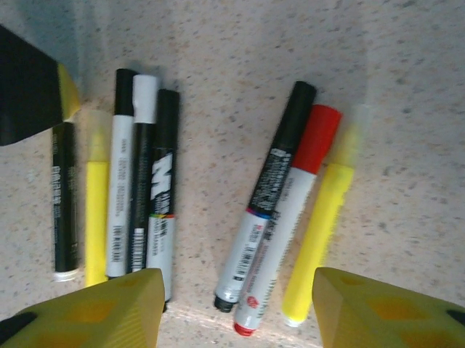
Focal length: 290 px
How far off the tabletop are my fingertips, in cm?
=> 8.9 cm
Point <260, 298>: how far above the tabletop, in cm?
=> 1.5 cm
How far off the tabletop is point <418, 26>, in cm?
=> 0.0 cm
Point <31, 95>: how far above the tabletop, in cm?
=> 5.5 cm
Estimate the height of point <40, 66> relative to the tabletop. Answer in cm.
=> 4.9 cm
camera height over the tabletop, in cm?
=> 18.0 cm
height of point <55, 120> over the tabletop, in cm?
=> 4.0 cm
